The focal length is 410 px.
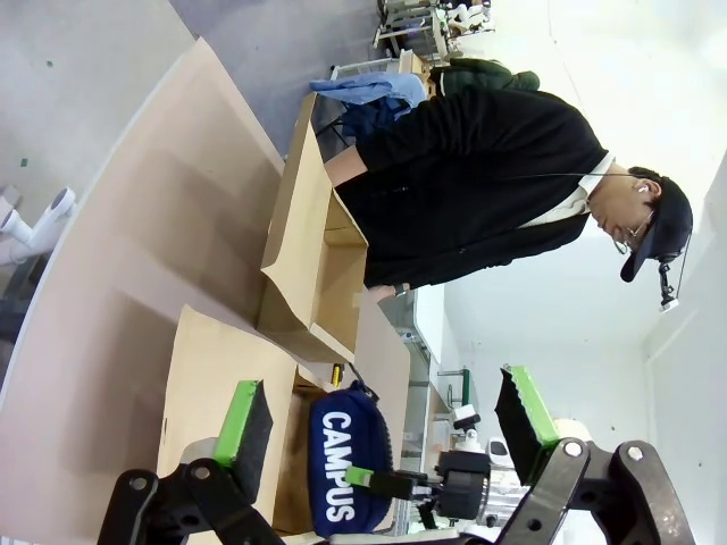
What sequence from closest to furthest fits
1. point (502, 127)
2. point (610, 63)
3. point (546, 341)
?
1. point (502, 127)
2. point (610, 63)
3. point (546, 341)

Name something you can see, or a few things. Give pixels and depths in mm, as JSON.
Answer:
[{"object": "navy blue zip pouch", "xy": [347, 466], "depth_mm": 502}]

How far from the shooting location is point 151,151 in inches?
15.62

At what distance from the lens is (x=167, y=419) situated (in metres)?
0.31

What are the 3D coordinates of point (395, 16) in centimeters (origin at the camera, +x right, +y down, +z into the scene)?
(34.0, -274.3, 370.1)

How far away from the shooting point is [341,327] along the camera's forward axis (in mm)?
728

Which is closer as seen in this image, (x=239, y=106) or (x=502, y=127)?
(x=239, y=106)

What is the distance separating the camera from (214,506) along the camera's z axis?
0.08 metres

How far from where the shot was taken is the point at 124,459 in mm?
334

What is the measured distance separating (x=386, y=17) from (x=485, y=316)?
335.8 cm

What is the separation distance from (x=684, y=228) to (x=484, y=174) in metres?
0.48

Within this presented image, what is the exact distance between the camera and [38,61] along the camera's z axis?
735 millimetres

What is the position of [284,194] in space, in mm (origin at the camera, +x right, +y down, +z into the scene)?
(-86, -91, 437)

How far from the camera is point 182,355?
0.34 meters

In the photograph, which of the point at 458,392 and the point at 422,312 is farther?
the point at 458,392

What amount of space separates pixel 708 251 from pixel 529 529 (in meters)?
4.36

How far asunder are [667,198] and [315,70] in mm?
2397

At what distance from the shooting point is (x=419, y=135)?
0.80m
